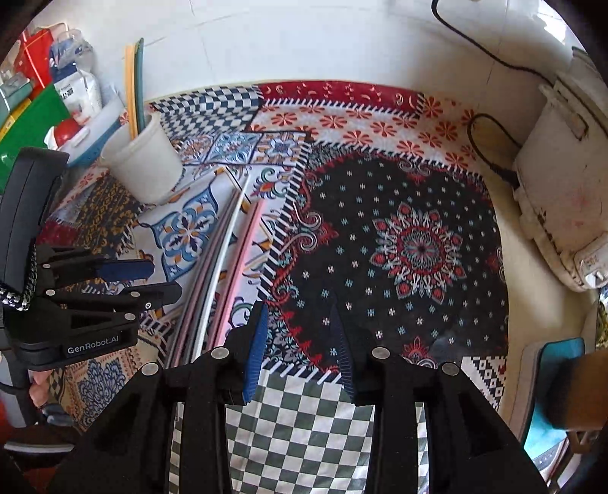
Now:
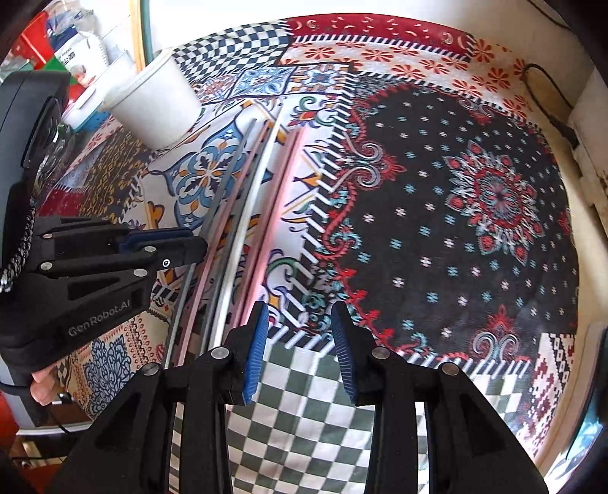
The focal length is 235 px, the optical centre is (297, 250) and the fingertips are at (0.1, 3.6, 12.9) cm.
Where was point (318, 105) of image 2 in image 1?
[276, 177]
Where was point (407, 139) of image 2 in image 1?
[344, 207]
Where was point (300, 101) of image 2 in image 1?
[261, 172]
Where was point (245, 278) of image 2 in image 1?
[216, 317]
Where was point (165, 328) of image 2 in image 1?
[155, 353]
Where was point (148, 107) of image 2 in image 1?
[141, 171]
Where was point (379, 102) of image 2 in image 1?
[326, 173]
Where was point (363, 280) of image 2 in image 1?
[299, 320]
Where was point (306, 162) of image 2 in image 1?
[262, 229]
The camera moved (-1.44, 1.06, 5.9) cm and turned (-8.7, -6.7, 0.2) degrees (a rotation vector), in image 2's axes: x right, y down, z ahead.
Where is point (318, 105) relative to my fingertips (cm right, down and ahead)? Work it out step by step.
In image 1: (276, 177)
Lens distortion: too large to triangulate
Estimated depth ≈ 18.5 cm
Right of the camera ≈ 2.0 cm
Down from the camera ≈ -13.3 cm
Offset = (right, down, depth) − fingertips = (2.0, -13.3, 18.5) − (0.1, 3.6, 12.9) = (1.9, -16.9, 5.6) cm
Between the fingers? no
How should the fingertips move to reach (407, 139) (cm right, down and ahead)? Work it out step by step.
In image 1: (344, 207)
Lens distortion: too large to triangulate
Estimated depth ≈ 15.7 cm
Right of the camera ≈ 8.8 cm
Down from the camera ≈ -8.9 cm
Offset = (right, down, depth) − fingertips = (8.8, -8.9, 15.7) − (0.1, 3.6, 12.9) = (8.7, -12.5, 2.8) cm
Between the fingers? no
